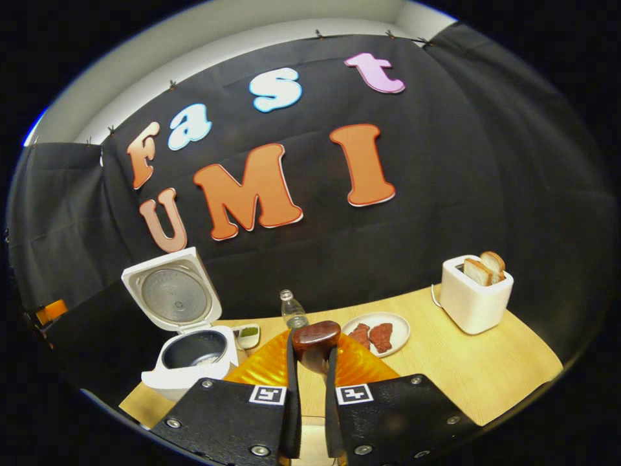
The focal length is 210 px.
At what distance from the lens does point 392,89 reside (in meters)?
0.53

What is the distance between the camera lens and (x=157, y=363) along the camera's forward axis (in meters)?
0.30

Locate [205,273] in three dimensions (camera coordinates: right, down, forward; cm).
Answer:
(-26.4, 11.4, 46.6)

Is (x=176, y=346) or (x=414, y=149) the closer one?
(x=176, y=346)

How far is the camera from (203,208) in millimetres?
715

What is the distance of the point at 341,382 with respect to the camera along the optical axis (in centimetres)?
6.8

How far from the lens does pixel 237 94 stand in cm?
59.3

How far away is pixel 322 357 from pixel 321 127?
2.283ft

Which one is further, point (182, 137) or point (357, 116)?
point (182, 137)

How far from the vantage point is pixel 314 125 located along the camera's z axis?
606mm

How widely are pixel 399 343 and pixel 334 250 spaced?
0.41 m

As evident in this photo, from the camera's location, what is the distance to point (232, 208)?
2.302 feet

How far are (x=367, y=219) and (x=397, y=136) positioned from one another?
0.34 m

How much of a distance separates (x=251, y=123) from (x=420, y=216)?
0.70 metres

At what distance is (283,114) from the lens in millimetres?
604

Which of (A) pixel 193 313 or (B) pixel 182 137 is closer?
(A) pixel 193 313

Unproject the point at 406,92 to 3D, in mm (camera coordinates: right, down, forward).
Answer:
(351, -583, 524)
